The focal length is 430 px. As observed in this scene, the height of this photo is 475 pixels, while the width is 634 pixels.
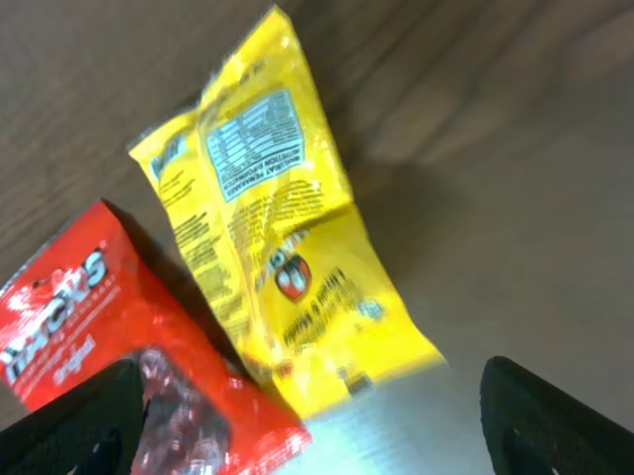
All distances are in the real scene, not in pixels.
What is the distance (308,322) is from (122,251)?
114 millimetres

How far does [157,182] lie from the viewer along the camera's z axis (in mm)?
212

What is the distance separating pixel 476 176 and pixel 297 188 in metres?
0.09

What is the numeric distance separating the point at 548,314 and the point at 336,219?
109 mm

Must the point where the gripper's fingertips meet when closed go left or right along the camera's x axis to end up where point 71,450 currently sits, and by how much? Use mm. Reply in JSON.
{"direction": "left", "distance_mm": 38}

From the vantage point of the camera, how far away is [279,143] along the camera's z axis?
0.568ft

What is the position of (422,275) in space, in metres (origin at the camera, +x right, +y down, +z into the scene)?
(0.050, 0.018, 0.206)

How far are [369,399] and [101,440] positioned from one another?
0.16 metres

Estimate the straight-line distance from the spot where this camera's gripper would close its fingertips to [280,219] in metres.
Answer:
0.09

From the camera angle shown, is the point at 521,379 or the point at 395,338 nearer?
the point at 521,379

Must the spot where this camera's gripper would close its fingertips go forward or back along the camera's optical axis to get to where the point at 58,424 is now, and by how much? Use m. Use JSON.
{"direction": "back", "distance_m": 0.028}

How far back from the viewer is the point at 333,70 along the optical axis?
206 millimetres

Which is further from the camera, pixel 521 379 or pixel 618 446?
pixel 521 379

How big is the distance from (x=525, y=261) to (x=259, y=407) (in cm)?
14.2

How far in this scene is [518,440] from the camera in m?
0.08

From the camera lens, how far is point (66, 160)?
239 millimetres

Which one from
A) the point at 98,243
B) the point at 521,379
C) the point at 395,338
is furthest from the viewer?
the point at 98,243

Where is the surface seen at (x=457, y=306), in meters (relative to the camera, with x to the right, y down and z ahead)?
(0.066, 0.033, 0.204)

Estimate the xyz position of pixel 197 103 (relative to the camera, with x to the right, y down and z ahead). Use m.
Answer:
(-0.061, -0.068, 0.216)

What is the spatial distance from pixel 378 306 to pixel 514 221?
0.267 feet

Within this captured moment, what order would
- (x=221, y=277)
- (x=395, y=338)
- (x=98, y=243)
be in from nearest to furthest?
(x=395, y=338) → (x=221, y=277) → (x=98, y=243)

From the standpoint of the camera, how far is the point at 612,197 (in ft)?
0.62

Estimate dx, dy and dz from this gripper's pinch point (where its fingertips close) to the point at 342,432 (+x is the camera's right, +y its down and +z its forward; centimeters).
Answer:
(1.6, 6.6, 12.6)

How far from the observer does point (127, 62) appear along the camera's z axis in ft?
0.74

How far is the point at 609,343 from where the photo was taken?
0.19 m

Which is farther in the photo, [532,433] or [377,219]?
[377,219]

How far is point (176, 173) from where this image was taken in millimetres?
198
